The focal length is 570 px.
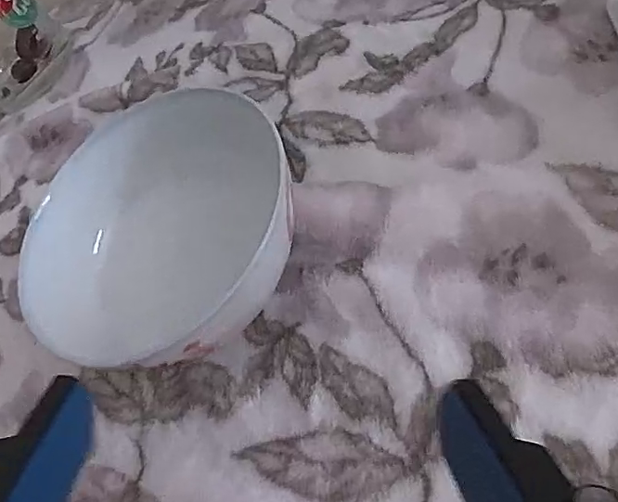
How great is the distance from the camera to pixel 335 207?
0.226 m

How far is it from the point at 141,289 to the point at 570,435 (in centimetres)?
16.7

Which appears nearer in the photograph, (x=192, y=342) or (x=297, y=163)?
(x=192, y=342)

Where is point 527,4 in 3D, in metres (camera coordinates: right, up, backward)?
(0.107, 0.116, -0.242)

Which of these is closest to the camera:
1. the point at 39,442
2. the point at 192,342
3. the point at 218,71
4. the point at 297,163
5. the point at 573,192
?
the point at 39,442

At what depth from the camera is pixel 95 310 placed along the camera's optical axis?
0.702ft

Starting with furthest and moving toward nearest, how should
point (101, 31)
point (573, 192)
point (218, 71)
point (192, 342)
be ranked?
1. point (101, 31)
2. point (218, 71)
3. point (573, 192)
4. point (192, 342)

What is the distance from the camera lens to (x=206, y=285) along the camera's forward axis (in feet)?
0.702

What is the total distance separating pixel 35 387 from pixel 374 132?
0.635 feet

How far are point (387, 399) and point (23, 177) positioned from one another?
10.61 inches

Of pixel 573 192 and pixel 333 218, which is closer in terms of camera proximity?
pixel 573 192

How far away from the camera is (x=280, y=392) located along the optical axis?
19.8 cm

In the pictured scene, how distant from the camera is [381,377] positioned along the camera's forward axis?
187 millimetres

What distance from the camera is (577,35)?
0.729ft

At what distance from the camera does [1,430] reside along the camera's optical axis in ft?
0.778

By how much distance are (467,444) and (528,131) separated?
15.0 centimetres

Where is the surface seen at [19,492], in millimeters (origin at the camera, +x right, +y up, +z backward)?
(-44, -38, -75)

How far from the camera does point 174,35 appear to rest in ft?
1.105

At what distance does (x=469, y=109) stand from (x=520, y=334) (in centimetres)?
9.8

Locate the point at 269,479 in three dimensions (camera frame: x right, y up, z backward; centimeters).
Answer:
(-1.2, -7.8, -18.3)

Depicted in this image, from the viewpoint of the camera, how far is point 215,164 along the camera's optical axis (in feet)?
0.717

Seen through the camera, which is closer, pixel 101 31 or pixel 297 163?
pixel 297 163

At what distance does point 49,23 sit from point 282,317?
1.019 ft
